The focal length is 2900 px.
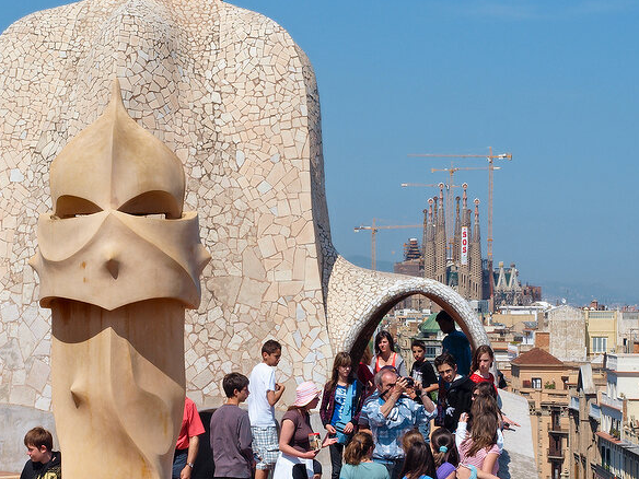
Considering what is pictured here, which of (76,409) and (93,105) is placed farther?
(93,105)

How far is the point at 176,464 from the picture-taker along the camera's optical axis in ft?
60.9

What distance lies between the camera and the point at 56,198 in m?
11.3

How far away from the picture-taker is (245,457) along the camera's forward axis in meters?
19.1

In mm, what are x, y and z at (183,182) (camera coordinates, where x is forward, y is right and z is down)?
(11655, -548, -231)

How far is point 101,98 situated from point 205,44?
1.84m

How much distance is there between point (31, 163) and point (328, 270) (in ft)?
10.4

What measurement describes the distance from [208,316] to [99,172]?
645 inches

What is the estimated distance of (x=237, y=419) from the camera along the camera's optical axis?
19.0 metres

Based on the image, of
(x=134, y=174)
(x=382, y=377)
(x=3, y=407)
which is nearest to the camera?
(x=134, y=174)

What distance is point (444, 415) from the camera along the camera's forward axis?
76.4 feet

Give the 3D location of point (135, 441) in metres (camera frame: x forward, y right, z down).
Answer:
(11.05, -0.70, 0.77)

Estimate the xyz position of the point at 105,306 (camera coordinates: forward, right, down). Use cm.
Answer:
(1087, -80, 25)

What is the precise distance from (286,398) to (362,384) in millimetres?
4523

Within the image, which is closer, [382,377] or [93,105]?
[382,377]

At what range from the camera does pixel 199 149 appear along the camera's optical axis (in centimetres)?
2799

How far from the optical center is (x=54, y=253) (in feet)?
36.5

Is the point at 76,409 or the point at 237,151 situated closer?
the point at 76,409

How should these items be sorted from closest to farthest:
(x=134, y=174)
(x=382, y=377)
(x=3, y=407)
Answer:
(x=134, y=174) < (x=382, y=377) < (x=3, y=407)

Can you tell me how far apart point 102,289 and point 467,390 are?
12273 millimetres

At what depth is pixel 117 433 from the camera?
1104cm

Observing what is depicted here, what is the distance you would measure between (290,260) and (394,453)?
8495 mm

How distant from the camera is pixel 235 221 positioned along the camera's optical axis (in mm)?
27982
